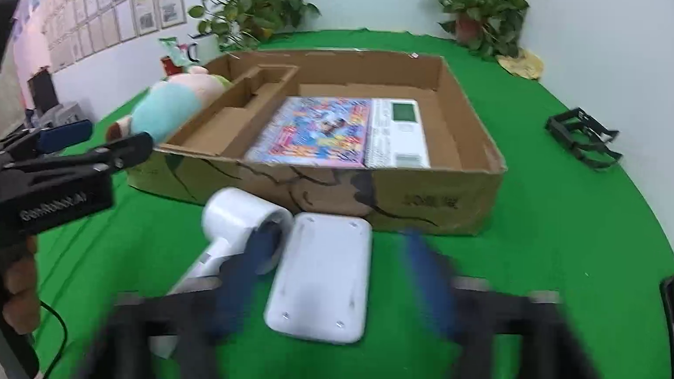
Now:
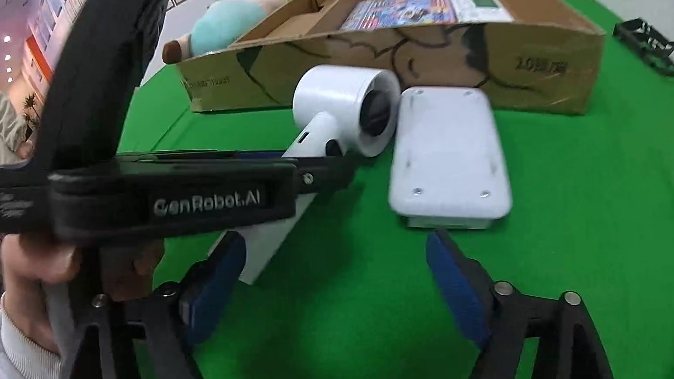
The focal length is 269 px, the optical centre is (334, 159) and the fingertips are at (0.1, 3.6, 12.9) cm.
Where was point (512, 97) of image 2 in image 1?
[399, 225]
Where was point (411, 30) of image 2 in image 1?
[306, 170]
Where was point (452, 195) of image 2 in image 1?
[312, 321]
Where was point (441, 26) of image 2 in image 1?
[333, 169]
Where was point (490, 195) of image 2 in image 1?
[344, 326]
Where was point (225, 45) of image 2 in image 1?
[158, 140]
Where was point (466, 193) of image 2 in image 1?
[323, 322]
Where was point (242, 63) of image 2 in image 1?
[169, 164]
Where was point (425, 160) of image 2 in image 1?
[297, 290]
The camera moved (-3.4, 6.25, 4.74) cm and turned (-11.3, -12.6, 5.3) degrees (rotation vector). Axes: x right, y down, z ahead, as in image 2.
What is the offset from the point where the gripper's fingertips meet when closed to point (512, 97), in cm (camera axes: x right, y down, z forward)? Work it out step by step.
In image 1: (399, 225)
Lens distortion: too large to triangulate
Depth ≈ 19.8 cm
Right of the camera ≈ 15.9 cm
Down from the camera ≈ -5.5 cm
From the fingertips = (right, down, depth) - fingertips = (15.9, -5.5, 19.8) - (0.1, 3.6, 12.9) = (15.8, -9.1, 6.9) cm
Is that point where the fingertips would close? no
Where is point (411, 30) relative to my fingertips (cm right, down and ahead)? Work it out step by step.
In image 1: (306, 170)
Lens distortion: too large to triangulate
Depth ≈ 18.5 cm
Right of the camera ≈ 6.0 cm
Down from the camera ≈ -10.0 cm
From the fingertips = (right, down, depth) - fingertips = (6.0, -10.0, 18.5) - (0.1, 3.6, 12.9) = (5.9, -13.6, 5.6) cm
Is that point where the fingertips would close? no
